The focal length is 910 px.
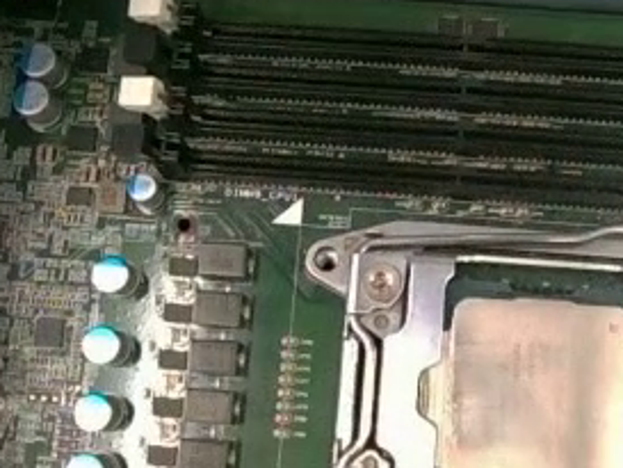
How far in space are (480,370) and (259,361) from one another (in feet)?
0.155

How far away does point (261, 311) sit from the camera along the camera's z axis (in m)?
0.197

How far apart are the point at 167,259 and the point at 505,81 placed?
8.4 centimetres

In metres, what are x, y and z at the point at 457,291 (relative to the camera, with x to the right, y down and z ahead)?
(0.031, 0.012, 0.191)

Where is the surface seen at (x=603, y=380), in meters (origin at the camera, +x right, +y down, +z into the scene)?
(0.060, 0.030, 0.180)

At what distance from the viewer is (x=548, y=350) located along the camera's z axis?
0.182m

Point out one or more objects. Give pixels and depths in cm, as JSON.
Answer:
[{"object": "cpu cover", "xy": [382, 398], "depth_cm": 18.6}]

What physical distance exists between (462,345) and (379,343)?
1.7 centimetres

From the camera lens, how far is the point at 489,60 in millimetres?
201

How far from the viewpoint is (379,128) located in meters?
0.201

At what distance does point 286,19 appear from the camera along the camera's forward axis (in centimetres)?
21.1

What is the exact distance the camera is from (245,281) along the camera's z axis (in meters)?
0.198

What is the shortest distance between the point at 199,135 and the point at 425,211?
0.053 meters

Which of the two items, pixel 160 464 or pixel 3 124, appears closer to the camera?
pixel 160 464

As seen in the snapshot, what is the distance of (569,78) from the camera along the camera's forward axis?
0.202 meters

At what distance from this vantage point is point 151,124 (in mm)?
197
